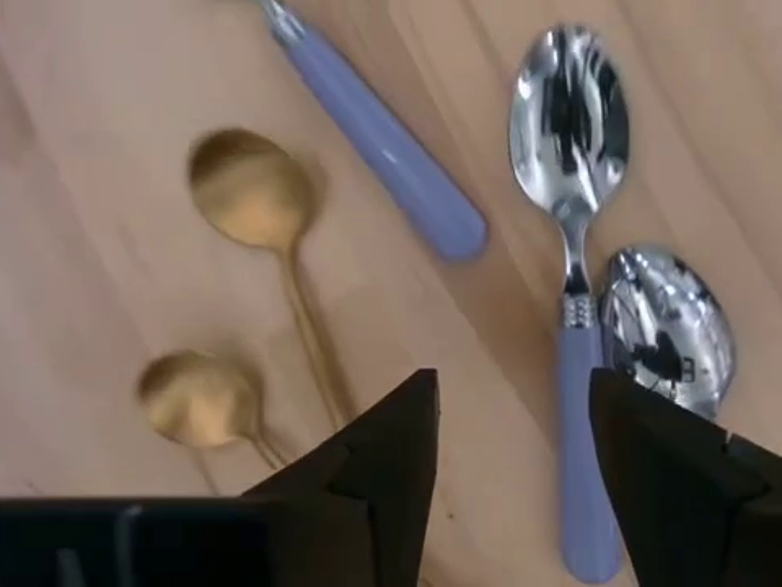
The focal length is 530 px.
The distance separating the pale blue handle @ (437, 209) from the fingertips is 7.4 centimeters.
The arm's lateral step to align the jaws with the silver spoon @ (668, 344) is 4.6 centimeters to the right.
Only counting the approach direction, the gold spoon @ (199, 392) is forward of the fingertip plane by 5.8 centimeters.
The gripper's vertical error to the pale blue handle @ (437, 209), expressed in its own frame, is 2.3 centimeters up.
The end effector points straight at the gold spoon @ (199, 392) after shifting 10.2 centimeters to the left and 3.7 centimeters down.
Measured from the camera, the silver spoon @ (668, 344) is 15.0 centimeters away.
